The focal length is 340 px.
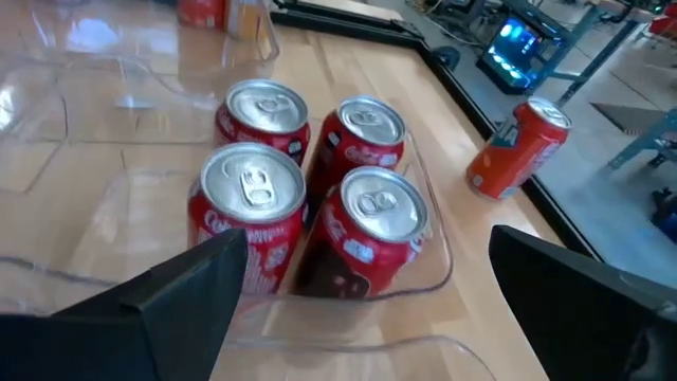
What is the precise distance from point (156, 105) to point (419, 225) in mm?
328

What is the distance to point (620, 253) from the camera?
189.4 cm

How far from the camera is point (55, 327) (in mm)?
45

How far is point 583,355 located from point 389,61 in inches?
25.52

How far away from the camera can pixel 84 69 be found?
38.4 centimetres

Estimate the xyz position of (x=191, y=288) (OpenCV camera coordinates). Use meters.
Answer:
(-0.033, 0.021, 0.076)

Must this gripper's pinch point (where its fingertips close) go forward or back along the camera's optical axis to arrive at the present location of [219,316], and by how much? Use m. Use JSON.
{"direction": "back", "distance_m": 0.020}

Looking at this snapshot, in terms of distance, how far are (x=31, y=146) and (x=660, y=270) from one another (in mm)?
2610

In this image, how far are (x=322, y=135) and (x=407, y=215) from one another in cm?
9.4

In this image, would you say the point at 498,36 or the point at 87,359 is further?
the point at 498,36

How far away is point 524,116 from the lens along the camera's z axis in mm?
389

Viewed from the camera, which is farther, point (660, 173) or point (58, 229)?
point (660, 173)

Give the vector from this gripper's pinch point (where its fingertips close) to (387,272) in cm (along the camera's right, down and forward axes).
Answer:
(1.6, 2.8, 9.6)

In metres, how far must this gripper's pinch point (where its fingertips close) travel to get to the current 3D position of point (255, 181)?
0.099

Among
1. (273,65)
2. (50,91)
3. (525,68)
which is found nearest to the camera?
(50,91)

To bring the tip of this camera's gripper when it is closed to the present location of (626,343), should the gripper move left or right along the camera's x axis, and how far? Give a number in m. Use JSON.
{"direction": "right", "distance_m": 0.041}

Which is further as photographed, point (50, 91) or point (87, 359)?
point (50, 91)

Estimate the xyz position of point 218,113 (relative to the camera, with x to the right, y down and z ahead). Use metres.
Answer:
(-0.081, -0.052, 0.226)

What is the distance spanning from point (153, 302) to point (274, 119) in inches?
7.01

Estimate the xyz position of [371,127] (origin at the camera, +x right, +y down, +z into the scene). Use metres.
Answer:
(0.021, -0.049, 0.256)

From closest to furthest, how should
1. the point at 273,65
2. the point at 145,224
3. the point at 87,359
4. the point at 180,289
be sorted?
the point at 87,359
the point at 180,289
the point at 145,224
the point at 273,65

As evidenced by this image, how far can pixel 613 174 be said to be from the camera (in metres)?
2.538

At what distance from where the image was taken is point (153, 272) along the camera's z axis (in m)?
0.077

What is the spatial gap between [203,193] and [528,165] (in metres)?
0.375

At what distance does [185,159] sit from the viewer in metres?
0.344

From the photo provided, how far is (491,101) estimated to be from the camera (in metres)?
3.308

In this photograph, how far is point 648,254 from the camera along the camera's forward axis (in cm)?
196.7
